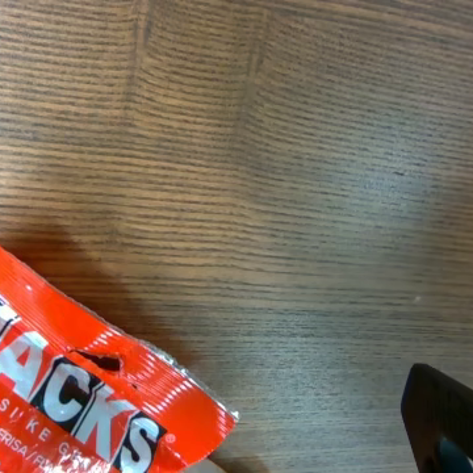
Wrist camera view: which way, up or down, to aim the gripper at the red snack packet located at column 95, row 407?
Down
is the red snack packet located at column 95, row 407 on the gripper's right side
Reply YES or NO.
NO
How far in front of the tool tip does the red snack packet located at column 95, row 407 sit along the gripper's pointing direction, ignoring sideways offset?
Around 0.030 m
